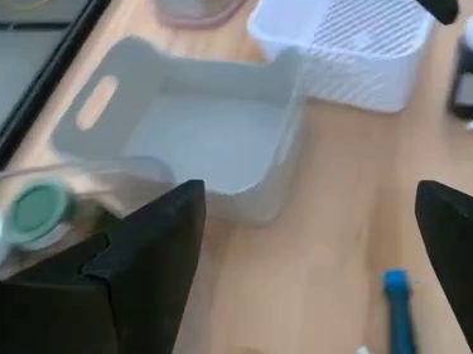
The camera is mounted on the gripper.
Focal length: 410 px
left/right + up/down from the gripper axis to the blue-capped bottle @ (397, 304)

right: 7.1 cm, down: 15.0 cm

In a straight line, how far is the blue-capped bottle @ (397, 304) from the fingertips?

20.6 cm

